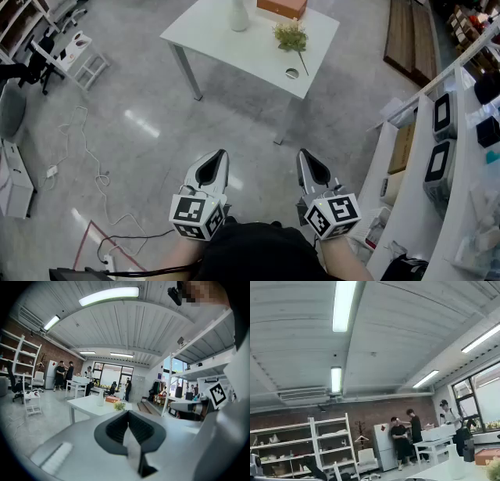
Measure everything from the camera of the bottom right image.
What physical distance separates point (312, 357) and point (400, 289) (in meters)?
2.06

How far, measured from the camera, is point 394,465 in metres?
3.63

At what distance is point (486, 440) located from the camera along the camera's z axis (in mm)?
3102

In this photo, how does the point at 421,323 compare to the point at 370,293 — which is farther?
the point at 421,323

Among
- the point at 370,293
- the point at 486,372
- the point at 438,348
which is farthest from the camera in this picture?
the point at 486,372

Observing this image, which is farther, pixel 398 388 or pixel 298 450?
pixel 398 388

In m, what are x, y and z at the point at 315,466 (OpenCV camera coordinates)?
(-1.266, 1.592, 2.431)

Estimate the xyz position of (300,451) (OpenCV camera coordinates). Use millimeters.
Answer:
(-2323, 1936, 3720)

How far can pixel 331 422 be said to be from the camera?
4.16 metres

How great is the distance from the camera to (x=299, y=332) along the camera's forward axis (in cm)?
221.0

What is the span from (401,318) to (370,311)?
0.52 metres

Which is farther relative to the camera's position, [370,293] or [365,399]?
[365,399]

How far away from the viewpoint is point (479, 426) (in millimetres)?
3614

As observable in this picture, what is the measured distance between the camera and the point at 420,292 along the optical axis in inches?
69.78

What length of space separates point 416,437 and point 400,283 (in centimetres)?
329.0

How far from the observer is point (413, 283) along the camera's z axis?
5.452 feet

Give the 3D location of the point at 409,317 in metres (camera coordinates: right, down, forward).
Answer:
(0.526, -1.076, 2.233)

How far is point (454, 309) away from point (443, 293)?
0.69 m

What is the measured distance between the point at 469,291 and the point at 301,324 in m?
2.52

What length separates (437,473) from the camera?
0.73 metres

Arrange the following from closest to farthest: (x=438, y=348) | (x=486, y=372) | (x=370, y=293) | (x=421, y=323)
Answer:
(x=370, y=293), (x=421, y=323), (x=438, y=348), (x=486, y=372)

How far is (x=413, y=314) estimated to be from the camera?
7.132 ft

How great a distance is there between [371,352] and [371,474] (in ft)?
11.01
